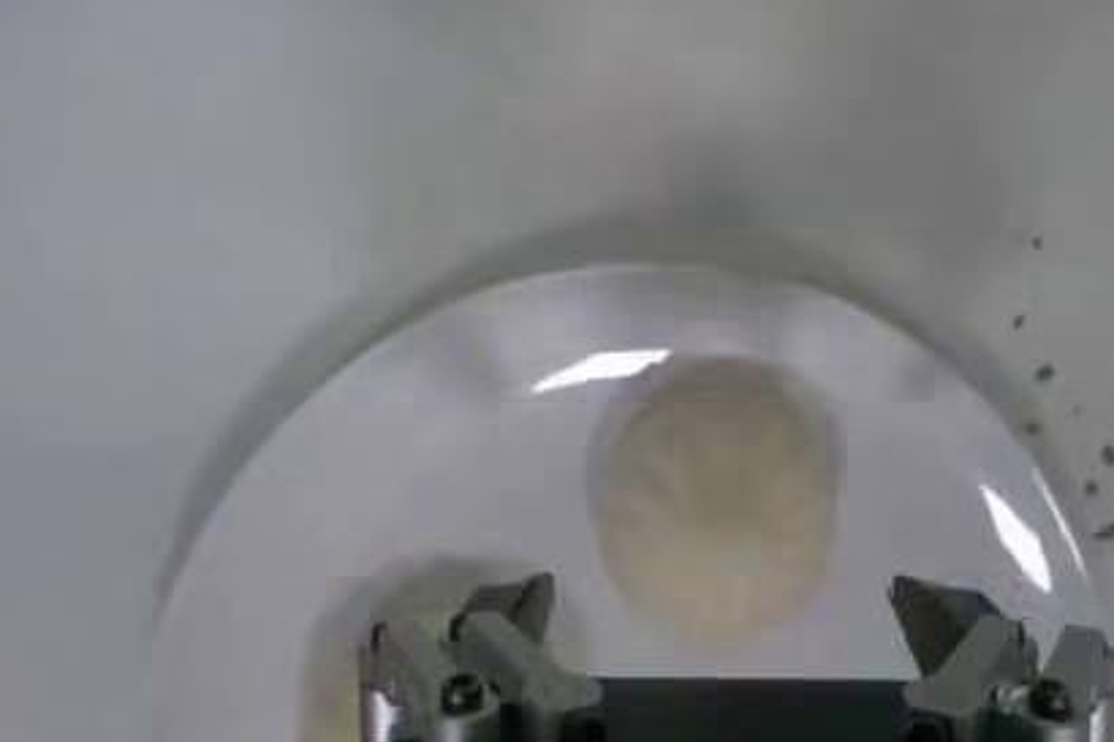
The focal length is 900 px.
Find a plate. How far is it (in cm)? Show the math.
Pixel: (411, 493)
Edges: (153, 681), (975, 392)
Span in pixels = √((975 − 153)² + (681 − 392)²) = 871 px
Real span ≈ 27.4 cm
Depth = focal length × real span ÷ span in pixels = 900 × 27.4 ÷ 871 = 28.3 cm
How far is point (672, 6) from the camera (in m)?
0.33
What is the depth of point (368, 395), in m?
0.28
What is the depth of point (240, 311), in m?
0.30
